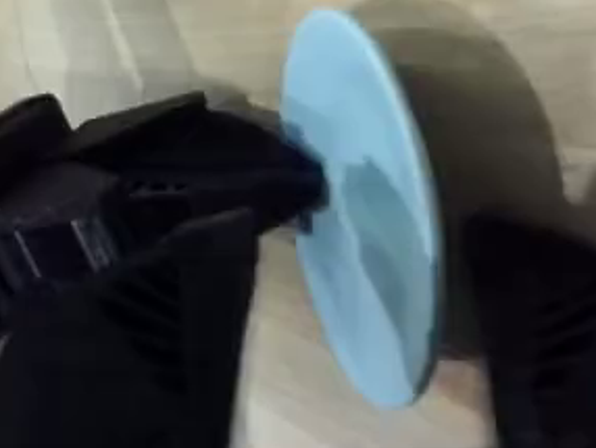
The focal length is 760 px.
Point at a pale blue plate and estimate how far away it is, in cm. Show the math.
Location: (367, 240)
Endpoints: (343, 14), (388, 407)
Size in pixels = √((388 - 343)² + (407 - 14)²) = 396 px
True size ≈ 10.7 cm
Depth = focal length × true size / size in pixels = 760 × 10.7 / 396 = 20.5 cm
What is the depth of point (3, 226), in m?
0.22
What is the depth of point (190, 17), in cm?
30.3
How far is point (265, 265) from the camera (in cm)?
30.4
